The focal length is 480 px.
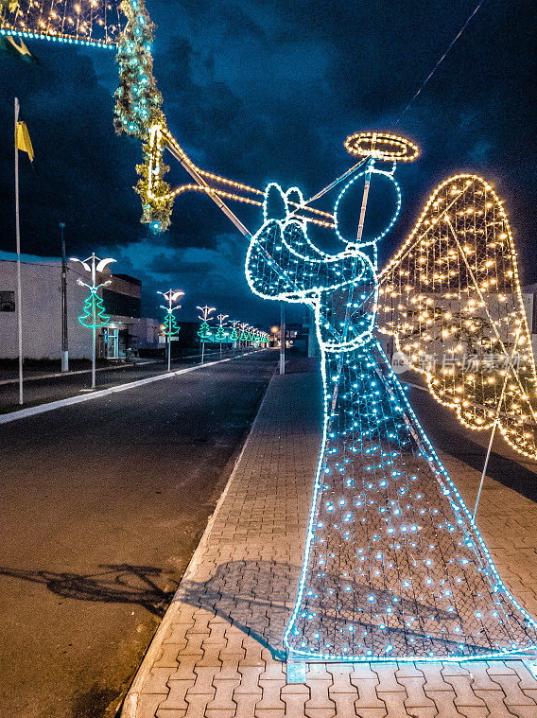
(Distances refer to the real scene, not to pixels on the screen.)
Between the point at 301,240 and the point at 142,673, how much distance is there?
9.46 ft

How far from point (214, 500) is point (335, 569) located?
8.48ft

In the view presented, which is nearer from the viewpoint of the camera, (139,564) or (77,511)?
(139,564)

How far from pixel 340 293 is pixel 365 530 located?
8.55ft

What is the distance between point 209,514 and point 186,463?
2.50m

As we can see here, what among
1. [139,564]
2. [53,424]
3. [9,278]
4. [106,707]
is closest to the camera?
[106,707]

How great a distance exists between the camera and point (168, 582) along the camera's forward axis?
160 inches

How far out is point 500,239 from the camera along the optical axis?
13.6ft

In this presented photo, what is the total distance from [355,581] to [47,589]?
247cm

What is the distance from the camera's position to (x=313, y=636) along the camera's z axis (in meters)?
2.99

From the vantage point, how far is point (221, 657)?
285cm

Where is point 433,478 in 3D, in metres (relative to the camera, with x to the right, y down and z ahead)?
(2.36, 1.71, 6.87)

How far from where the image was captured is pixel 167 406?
14940 mm

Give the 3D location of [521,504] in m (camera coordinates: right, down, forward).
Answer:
(3.03, 1.74, 5.73)

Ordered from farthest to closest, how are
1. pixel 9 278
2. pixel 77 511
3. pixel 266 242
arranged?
pixel 9 278, pixel 77 511, pixel 266 242

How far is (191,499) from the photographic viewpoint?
6305mm

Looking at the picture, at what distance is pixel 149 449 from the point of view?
9.00 meters

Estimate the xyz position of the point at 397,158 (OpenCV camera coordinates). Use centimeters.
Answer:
(104, -161, 387)

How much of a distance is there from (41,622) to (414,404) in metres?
14.4

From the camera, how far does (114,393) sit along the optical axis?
60.2ft

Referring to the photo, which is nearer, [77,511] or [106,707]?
[106,707]

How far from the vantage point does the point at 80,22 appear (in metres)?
6.06
